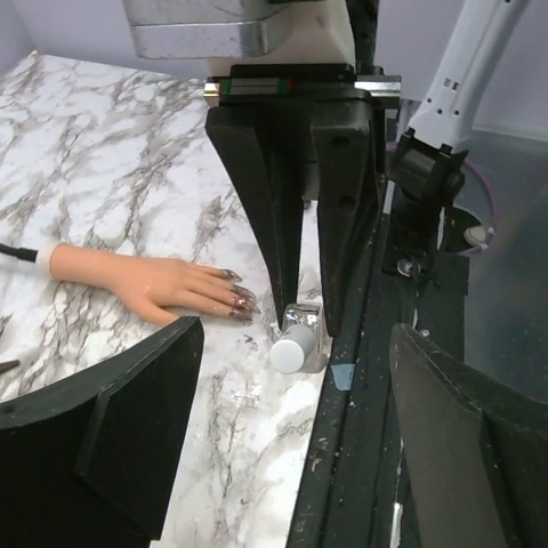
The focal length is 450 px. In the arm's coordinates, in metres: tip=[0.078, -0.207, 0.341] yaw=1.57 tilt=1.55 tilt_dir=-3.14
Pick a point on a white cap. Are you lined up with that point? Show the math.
White cap: at (291, 348)
Spot straight below the gripper: (293, 525)
Error right in the image: about 0.000 m
Error up in the image: about 0.018 m
Image right, in the arm's axes = (cos(yaw), sin(yaw)) = (cos(1.57), sin(1.57)) = (0.001, 1.000)
Image up, in the arm's axes = (-sin(yaw), cos(yaw)) = (-1.000, 0.001)
Move = error right * image right + error up * image up = 0.000 * (0.001, 1.000) + 0.018 * (-1.000, 0.001) = (-0.018, 0.000) m
Target = tip + move = (0.078, -0.207) + (-0.018, 0.000) = (0.060, -0.207) m
Distance to move = sqrt((-0.018)^2 + 0.000^2) = 0.018 m
Lined up (within 0.02 m)? 0.018 < 0.02, so yes
